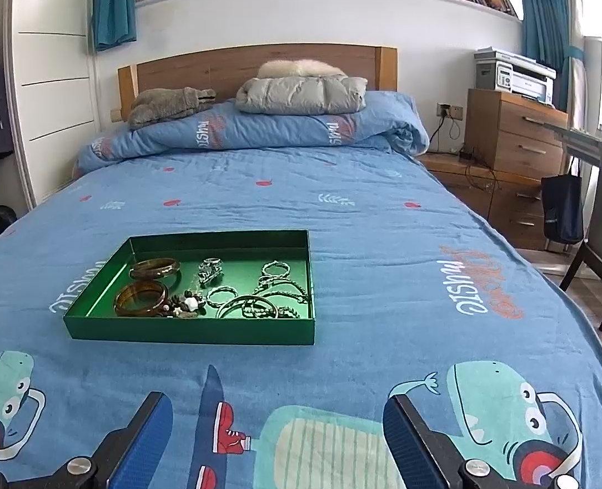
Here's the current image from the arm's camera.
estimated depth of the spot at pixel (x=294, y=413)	26.7 cm.
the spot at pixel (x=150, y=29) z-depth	160.2 cm.
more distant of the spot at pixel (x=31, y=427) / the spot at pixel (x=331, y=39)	The spot at pixel (x=331, y=39).
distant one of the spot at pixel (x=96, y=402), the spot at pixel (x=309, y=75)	The spot at pixel (x=309, y=75).
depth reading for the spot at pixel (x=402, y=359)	32.1 cm.
